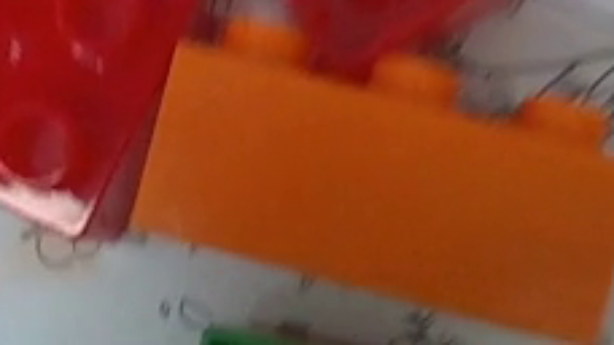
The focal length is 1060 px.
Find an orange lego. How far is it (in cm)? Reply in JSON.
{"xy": [370, 187], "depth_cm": 10.3}
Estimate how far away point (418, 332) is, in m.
0.14
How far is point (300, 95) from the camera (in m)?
0.10
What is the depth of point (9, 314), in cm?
13.8
